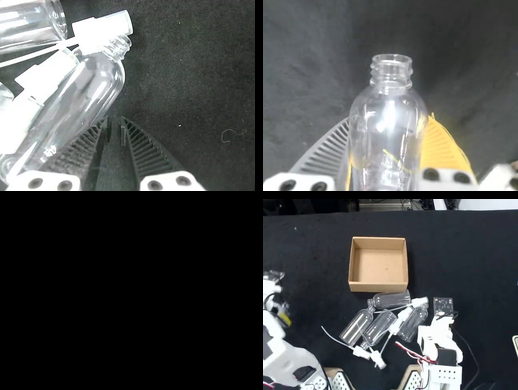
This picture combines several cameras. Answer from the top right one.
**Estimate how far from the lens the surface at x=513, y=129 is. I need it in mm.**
173 millimeters

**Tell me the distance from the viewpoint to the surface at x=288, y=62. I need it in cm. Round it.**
13 centimeters

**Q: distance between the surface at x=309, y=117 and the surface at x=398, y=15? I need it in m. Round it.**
0.10 meters

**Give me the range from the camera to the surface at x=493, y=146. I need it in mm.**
181 millimeters

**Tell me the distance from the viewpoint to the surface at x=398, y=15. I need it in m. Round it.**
0.12 meters

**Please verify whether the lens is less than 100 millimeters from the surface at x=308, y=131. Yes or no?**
No

